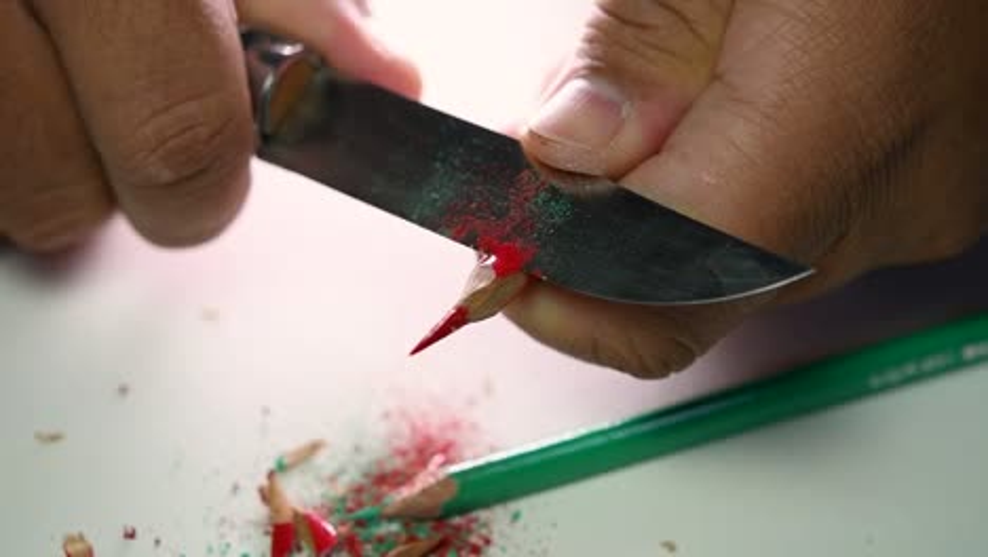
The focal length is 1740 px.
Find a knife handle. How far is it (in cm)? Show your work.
Pixel: (275, 77)
Opposite edges: (273, 133), (275, 36)
Size in pixels = √((275 - 273)² + (133 - 36)²) = 97 px
Actual size ≈ 1.6 cm
Depth = focal length · actual size / size in pixels = 1740 · 1.6 / 97 = 28.7 cm
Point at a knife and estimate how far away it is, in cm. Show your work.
Pixel: (490, 190)
Opposite edges: (254, 93), (786, 283)
Size in pixels = √((786 - 254)² + (283 - 93)²) = 565 px
Actual size ≈ 8.6 cm
Depth = focal length · actual size / size in pixels = 1740 · 8.6 / 565 = 26.5 cm
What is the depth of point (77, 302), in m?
0.318
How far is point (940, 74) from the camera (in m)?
0.284
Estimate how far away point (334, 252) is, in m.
0.328
